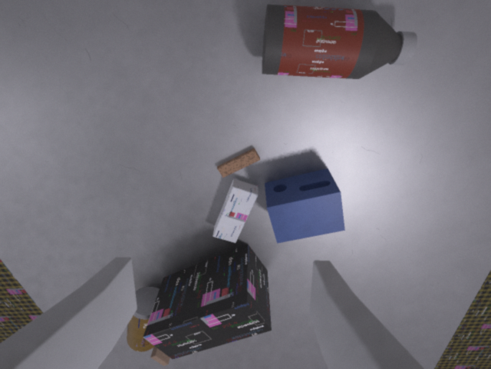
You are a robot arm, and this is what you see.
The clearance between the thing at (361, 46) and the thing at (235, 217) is 15 centimetres.
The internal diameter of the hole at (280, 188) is 2 centimetres.
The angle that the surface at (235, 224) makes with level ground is 0 degrees.
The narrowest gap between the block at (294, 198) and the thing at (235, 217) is 1 centimetre.
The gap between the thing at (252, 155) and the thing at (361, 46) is 10 centimetres.
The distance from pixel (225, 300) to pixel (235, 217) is 12 centimetres.
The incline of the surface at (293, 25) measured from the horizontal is 28 degrees.
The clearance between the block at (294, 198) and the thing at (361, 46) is 12 centimetres.
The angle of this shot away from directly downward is 31 degrees.
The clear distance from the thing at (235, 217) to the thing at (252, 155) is 1 centimetre.
